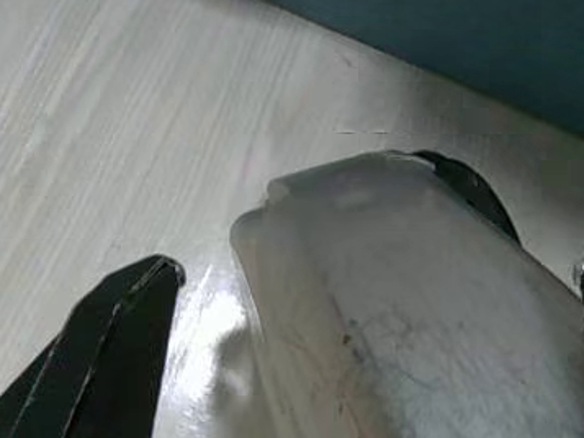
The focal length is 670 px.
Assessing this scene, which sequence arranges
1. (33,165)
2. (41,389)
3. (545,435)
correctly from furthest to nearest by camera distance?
1. (33,165)
2. (545,435)
3. (41,389)

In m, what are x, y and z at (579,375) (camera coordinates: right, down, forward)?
(0.047, 0.025, 0.105)

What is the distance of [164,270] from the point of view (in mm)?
106

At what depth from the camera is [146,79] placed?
1.693 feet

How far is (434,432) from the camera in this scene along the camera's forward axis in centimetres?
10.0

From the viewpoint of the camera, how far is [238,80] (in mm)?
522

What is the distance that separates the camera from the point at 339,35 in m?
0.536

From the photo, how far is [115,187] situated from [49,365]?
0.432 m

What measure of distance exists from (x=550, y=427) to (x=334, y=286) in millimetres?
50

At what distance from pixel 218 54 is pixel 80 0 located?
0.374 feet

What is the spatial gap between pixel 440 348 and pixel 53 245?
0.426m

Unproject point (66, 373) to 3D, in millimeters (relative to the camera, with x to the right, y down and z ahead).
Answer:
(-26, 18, 78)

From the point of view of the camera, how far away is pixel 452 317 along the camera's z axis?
11.8 centimetres

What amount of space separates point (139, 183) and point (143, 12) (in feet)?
0.457

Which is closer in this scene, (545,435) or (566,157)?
(545,435)

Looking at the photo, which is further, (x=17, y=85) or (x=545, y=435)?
(x=17, y=85)

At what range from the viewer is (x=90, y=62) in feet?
1.691

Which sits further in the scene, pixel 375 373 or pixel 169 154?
pixel 169 154

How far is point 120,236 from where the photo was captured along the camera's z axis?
493mm

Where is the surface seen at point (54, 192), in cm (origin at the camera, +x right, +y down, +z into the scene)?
(-17.1, -2.0, 49.3)

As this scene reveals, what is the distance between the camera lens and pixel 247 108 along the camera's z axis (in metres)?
0.518

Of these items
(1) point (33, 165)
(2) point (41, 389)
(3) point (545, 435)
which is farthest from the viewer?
(1) point (33, 165)

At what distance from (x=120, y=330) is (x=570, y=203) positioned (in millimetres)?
494
